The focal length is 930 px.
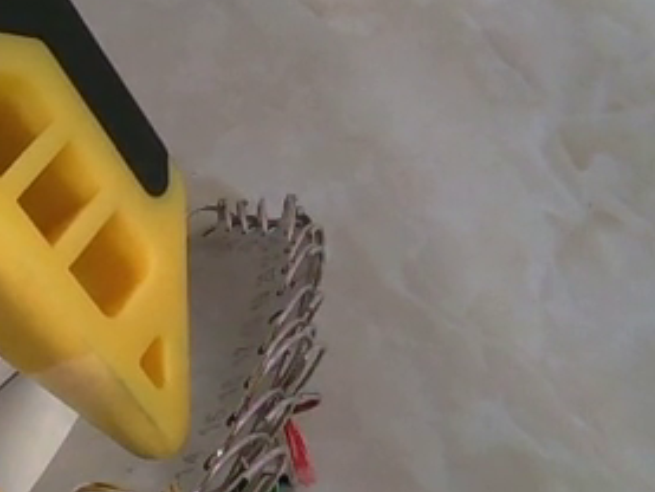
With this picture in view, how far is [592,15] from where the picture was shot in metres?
0.291

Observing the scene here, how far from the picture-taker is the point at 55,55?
0.354 ft

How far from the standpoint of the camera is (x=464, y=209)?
0.867 feet

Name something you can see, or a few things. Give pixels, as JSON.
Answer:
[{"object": "hooks", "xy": [296, 311]}]

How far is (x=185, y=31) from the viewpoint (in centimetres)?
27.7

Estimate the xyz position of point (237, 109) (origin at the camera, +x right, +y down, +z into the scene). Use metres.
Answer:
(-0.026, -0.039, 0.269)

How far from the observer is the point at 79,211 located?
113mm

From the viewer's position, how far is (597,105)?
280 millimetres

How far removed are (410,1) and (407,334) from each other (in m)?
0.104

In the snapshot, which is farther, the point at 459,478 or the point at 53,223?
the point at 459,478

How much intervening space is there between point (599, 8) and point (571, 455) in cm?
13.4

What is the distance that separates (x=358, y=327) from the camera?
9.82 inches

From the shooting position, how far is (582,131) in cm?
27.6

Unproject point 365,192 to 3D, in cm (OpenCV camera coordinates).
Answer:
(1.0, -1.5, 26.3)

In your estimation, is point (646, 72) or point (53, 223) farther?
point (646, 72)

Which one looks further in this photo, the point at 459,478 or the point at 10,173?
the point at 459,478

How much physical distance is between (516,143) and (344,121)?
4.9 cm

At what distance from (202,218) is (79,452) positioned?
0.230 feet
